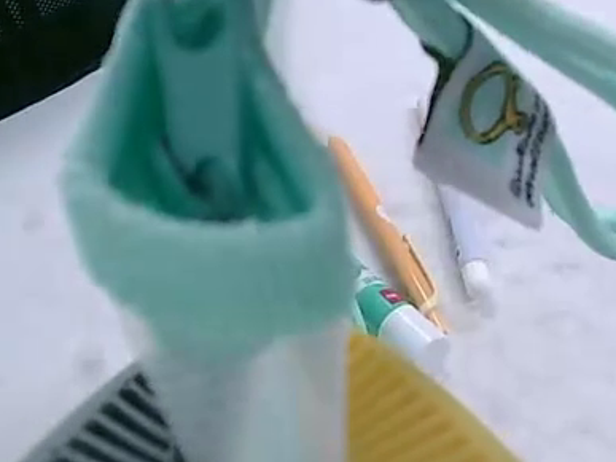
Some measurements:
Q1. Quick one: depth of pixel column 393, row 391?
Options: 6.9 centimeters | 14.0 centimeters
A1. 14.0 centimeters

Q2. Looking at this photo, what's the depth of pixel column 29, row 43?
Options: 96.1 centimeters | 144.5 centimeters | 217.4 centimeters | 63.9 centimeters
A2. 63.9 centimeters

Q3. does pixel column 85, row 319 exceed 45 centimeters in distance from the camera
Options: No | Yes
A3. No

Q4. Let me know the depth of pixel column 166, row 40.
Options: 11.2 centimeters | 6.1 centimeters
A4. 11.2 centimeters

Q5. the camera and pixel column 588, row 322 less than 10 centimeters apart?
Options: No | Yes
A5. No

